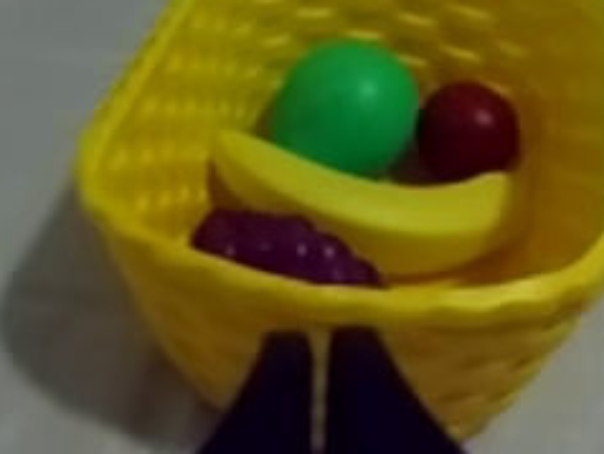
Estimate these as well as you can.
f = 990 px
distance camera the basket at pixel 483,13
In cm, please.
Approximately 46.6 cm

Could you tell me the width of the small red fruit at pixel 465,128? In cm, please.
Approximately 4.8 cm

